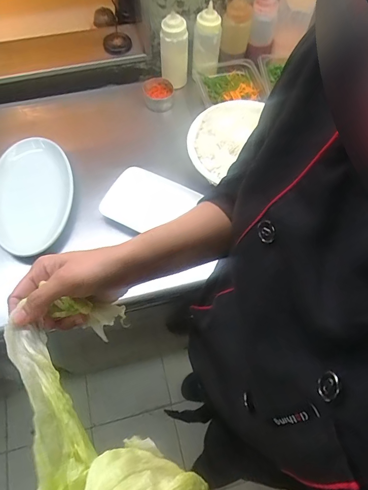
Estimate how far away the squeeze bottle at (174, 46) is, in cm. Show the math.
Endpoints: (174, 11), (174, 89)
Real size ≈ 17.4 cm
Size in pixels = 89 - 11 = 78 px
Focal length ≈ 340 px
Distance from the camera = focal length * real size / size in pixels = 340 * 17.4 / 78 = 75.8 cm
